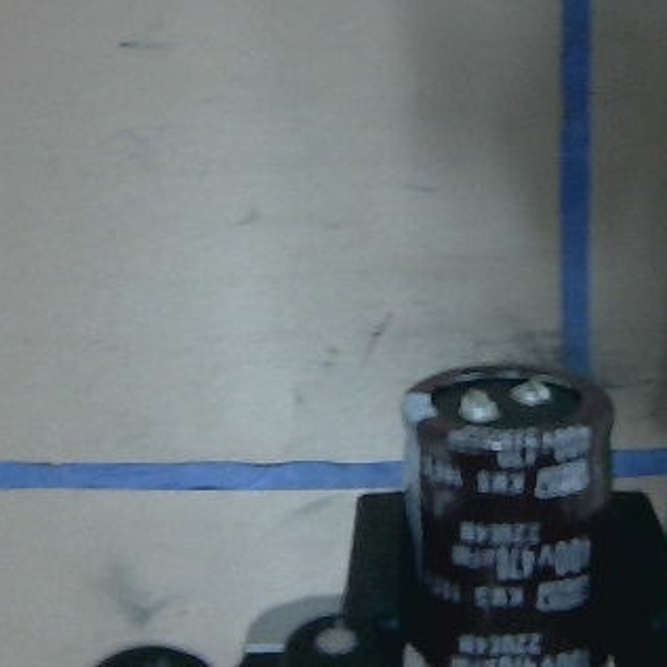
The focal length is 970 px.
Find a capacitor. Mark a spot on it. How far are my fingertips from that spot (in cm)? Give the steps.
Where the fingertips would meet: at (499, 552), depth ~ 16.0 cm
Capacitor: at (510, 442), depth ~ 13.6 cm
Ahead = object depth - fingertip depth = 13.6 - 16.0 = -2.4 cm
Right of the fingertips ~ 0.0 cm
Down from the fingertips ~ -2.4 cm
Straight-line distance = sqrt(ahead**2 + right**2 + down**2) = sqrt((-2.4)**2 + 0.0**2 + (-2.4)**2) = 3.4 cm
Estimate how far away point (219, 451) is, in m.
0.357
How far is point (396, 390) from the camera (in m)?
0.350
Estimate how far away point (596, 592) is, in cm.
14.2
